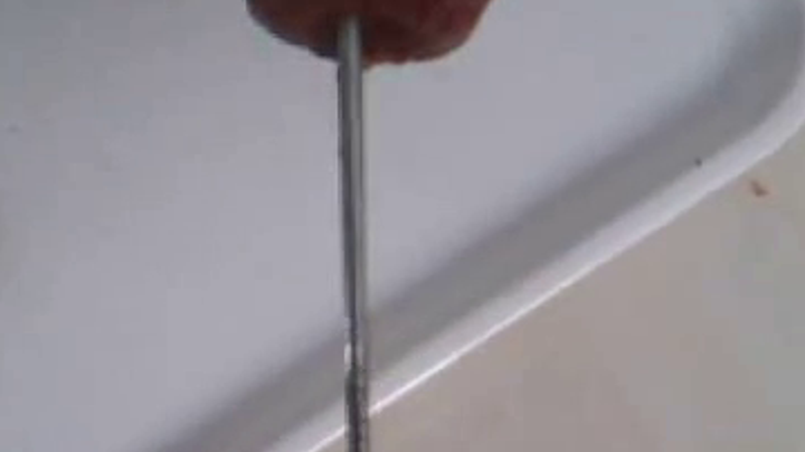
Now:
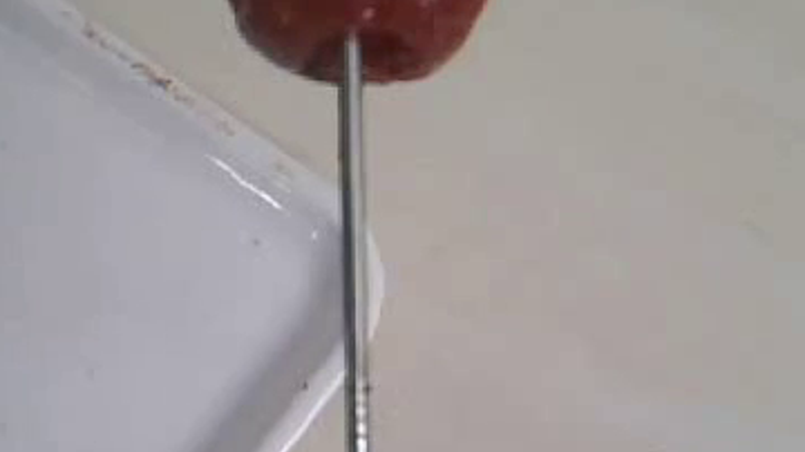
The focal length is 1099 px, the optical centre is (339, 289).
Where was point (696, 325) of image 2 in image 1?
out of view
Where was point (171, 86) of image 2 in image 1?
out of view
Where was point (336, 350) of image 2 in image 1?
[747, 136]
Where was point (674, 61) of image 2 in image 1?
out of view
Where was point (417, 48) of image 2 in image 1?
moved
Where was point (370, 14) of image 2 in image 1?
moved
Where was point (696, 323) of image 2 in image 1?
out of view
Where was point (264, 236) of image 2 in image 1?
out of view
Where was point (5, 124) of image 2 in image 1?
out of view
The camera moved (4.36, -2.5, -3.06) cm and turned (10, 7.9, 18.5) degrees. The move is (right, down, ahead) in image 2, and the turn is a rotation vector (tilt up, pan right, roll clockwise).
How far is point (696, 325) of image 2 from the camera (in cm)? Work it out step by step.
In image 1: out of view, so can't triangulate
Estimated depth ~ 26.3 cm
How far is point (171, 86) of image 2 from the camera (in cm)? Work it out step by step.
In image 1: out of view, so can't triangulate
Estimated depth ~ 29.3 cm
